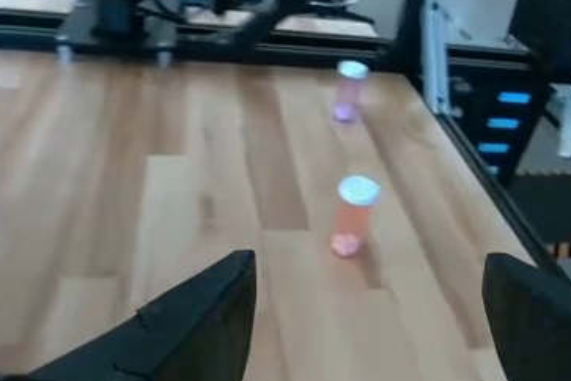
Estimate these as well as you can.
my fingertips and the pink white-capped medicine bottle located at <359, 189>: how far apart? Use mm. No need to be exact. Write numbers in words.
two hundred fifty-eight millimetres

